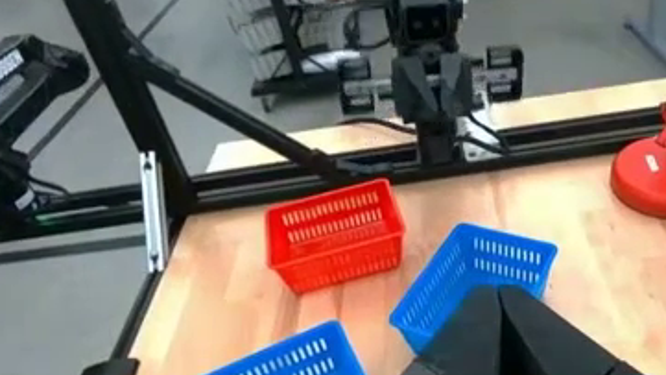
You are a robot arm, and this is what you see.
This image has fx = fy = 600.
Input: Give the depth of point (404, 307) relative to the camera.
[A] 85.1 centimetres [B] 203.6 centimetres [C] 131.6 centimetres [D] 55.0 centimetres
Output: D
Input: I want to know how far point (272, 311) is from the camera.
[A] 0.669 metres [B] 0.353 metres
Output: A
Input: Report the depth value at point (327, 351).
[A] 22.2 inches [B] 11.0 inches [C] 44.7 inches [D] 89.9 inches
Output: A
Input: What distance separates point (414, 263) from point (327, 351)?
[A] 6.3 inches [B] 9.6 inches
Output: A
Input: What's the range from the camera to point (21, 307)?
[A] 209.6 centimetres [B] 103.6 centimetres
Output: A
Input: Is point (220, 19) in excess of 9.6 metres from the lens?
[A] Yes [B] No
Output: B
